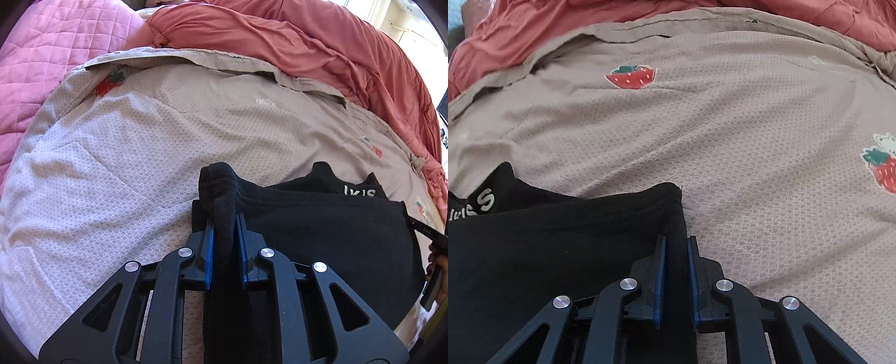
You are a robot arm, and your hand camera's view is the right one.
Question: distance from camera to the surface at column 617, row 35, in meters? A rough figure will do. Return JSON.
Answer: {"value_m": 0.28}

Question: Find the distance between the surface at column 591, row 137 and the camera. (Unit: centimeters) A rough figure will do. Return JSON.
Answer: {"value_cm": 19}

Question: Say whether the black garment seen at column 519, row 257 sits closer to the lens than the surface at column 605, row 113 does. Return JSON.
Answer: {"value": true}

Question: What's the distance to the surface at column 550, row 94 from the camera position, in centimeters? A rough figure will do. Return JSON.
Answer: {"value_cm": 23}

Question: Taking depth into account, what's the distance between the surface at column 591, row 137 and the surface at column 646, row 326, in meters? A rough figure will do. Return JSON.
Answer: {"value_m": 0.17}

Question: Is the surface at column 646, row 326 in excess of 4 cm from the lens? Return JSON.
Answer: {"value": true}

